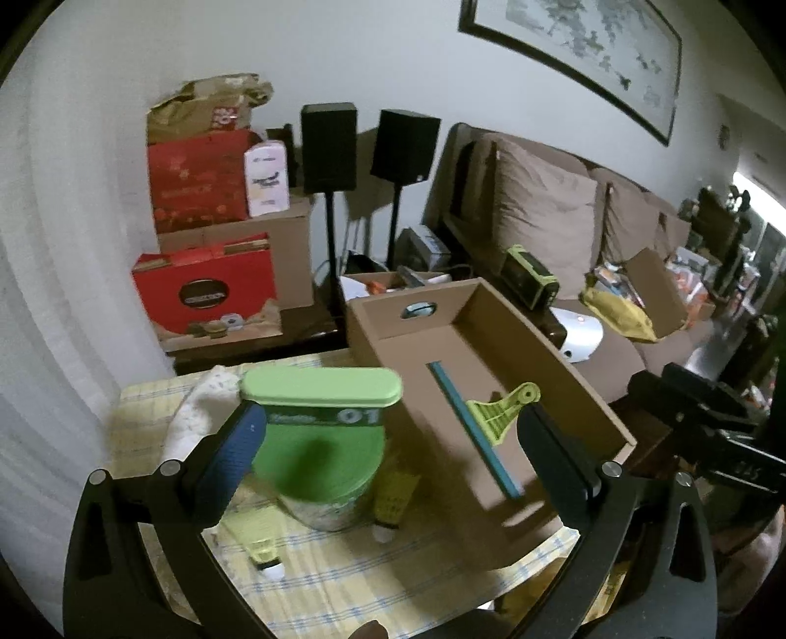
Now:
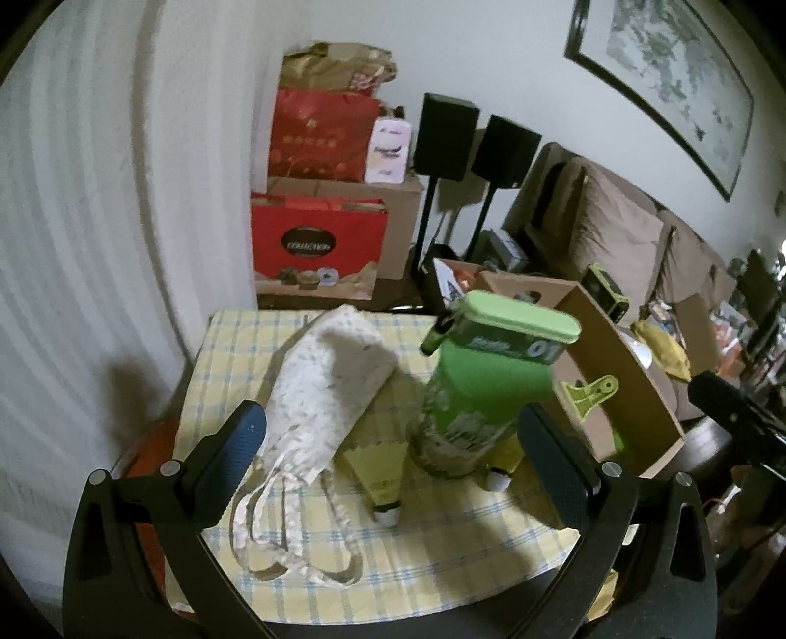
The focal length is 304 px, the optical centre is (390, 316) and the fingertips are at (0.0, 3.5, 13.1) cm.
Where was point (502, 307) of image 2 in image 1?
[289, 386]
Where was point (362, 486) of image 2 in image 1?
[243, 547]
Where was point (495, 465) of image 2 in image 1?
[376, 516]
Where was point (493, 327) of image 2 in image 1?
[285, 406]
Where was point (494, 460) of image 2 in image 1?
[374, 510]
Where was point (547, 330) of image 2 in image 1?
[352, 400]
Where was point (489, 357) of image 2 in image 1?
[300, 428]
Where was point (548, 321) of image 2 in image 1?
[355, 389]
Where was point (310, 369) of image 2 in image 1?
[188, 439]
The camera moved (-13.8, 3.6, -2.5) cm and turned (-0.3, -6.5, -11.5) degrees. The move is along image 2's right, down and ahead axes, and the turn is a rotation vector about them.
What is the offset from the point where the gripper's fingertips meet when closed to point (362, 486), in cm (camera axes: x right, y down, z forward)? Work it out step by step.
Same point in image 1: (243, 547)
Lens distortion: too large to triangulate
Depth ≈ 26.7 cm
Right of the camera ≈ -2.8 cm
Down from the camera ≈ 16.8 cm
From the fingertips = (right, down, depth) - fingertips = (-2.8, 16.8, 26.7) - (0.0, 3.5, 13.1) = (-2.8, 13.3, 13.6) cm
Would the fingertips close on that exact spot? no
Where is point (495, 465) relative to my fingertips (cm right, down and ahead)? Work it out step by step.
Same point in image 1: (376, 516)
Lens distortion: too large to triangulate
Depth ≈ 28.8 cm
Right of the camera ≈ 11.4 cm
Down from the camera ≈ 16.1 cm
From the fingertips = (right, down, depth) - fingertips = (11.4, 16.1, 28.8) - (0.0, 3.5, 13.1) = (11.4, 12.6, 15.7) cm
Would the fingertips close on that exact spot? no
